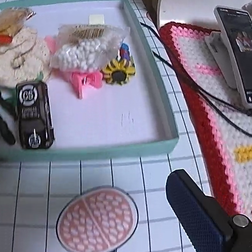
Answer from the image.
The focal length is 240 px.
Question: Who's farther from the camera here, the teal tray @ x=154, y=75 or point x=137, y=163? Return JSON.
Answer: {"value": "teal tray @ x=154, y=75"}

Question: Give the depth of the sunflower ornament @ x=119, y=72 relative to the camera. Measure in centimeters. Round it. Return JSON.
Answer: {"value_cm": 26}

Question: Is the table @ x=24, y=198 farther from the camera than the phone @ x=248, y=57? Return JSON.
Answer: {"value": false}

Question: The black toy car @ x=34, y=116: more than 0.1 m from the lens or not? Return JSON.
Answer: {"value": true}

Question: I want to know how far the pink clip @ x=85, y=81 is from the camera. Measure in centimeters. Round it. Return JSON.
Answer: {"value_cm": 26}

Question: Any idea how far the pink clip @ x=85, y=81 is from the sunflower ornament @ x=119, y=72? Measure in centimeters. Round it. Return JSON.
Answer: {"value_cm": 4}

